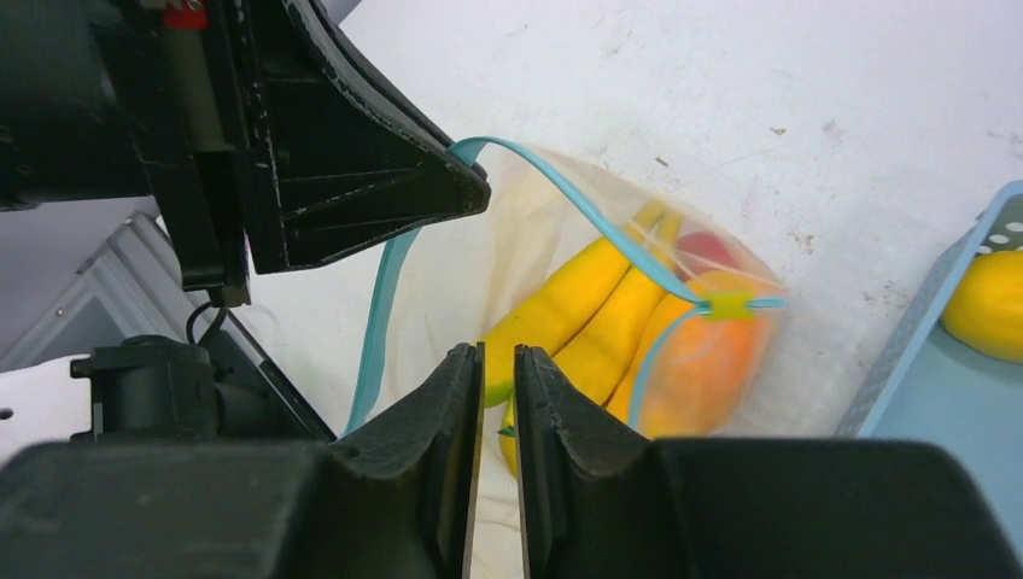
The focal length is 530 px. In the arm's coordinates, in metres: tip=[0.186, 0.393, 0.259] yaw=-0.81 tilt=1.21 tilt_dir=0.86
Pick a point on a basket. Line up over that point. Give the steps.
Basket: at (939, 397)
Going straight down, the gripper lands at: (593, 422)
Offset right in the picture ≈ 0.220 m
Offset up in the picture ≈ 0.010 m
Picture right, in the arm's axes = (cos(yaw), sin(yaw)) = (cos(-0.81), sin(-0.81)) = (0.689, -0.724)
Picture up, in the arm's axes = (-sin(yaw), cos(yaw)) = (0.724, 0.689)
Move = offset right * picture right + offset up * picture up = 0.220 * (0.689, -0.724) + 0.010 * (0.724, 0.689) = (0.159, -0.152) m
New position = tip + move = (0.186, 0.393) + (0.159, -0.152) = (0.345, 0.241) m
Length of the move = sqrt(0.159^2 + (-0.152)^2) = 0.220 m
Already lined up (within 0.02 m)? 0.220 >= 0.02, so no
